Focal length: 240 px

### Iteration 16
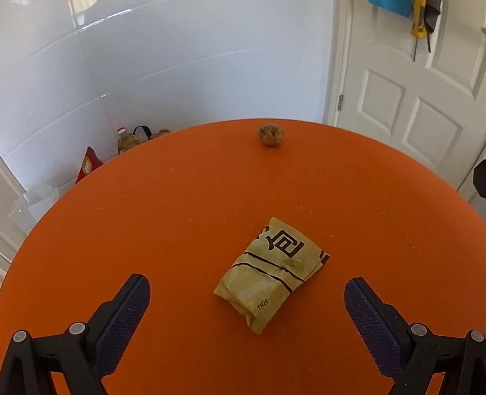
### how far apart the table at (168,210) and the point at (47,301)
165 millimetres


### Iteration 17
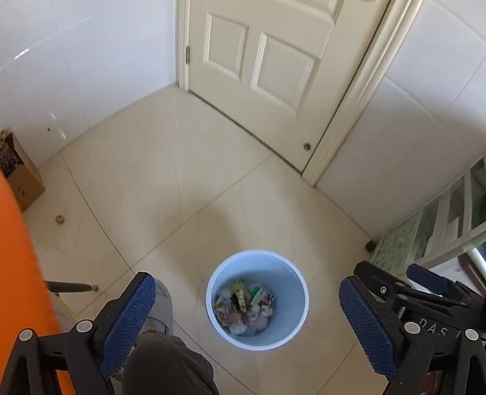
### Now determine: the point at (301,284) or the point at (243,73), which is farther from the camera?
the point at (243,73)

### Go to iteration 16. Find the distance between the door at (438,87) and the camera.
603 millimetres

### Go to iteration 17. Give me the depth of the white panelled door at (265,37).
710 millimetres

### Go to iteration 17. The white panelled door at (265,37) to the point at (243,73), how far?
200 millimetres

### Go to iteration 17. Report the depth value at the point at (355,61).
569 millimetres

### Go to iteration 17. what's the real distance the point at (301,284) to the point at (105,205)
732 millimetres

